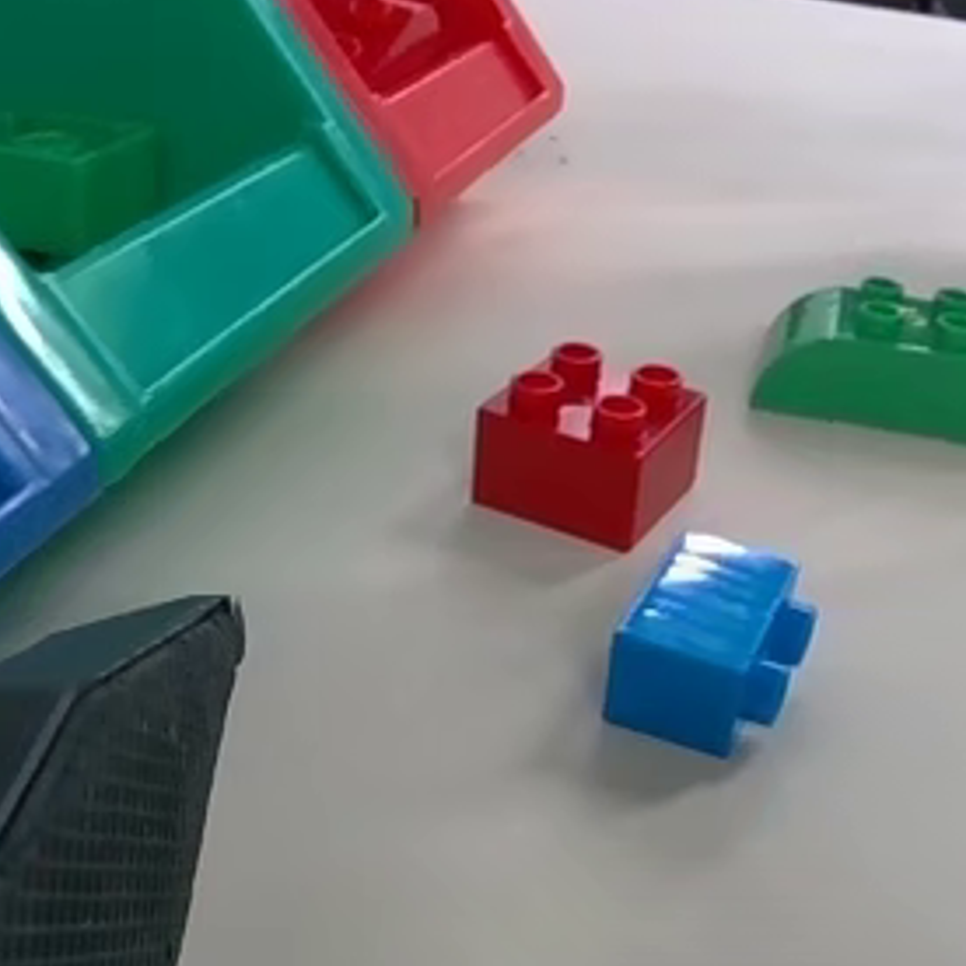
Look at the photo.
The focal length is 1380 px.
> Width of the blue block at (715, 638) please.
I'd estimate 2.3 cm.
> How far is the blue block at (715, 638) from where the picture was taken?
Maybe 18.8 cm.
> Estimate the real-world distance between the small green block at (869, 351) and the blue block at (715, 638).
It comes to 11.4 cm.
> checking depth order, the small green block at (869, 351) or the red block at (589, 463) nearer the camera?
The red block, I think.
